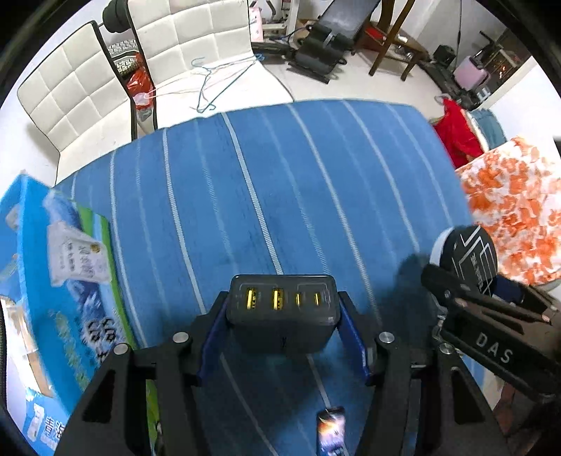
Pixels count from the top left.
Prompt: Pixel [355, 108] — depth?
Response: 21.1 centimetres

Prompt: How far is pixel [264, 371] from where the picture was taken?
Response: 15.3 centimetres

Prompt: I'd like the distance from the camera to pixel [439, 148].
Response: 21.8 centimetres

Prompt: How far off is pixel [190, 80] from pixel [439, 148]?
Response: 76.8 centimetres

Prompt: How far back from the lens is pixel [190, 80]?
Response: 55.4 centimetres

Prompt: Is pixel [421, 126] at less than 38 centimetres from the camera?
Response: yes

